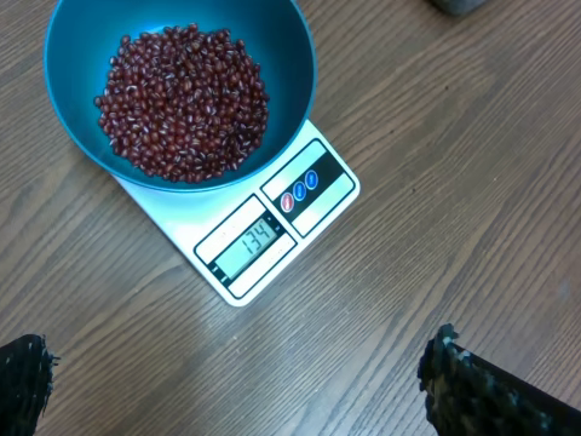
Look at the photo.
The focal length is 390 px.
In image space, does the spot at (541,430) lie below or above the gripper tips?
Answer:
below
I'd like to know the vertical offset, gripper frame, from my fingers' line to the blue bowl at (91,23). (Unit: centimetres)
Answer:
7.5 centimetres up
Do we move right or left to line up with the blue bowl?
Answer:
left
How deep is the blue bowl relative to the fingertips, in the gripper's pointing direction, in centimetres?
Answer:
22.5 centimetres
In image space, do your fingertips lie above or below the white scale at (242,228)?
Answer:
below
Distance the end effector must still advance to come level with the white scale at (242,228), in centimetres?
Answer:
20.8 centimetres
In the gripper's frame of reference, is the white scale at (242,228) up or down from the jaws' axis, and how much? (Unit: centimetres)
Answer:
7.3 centimetres down
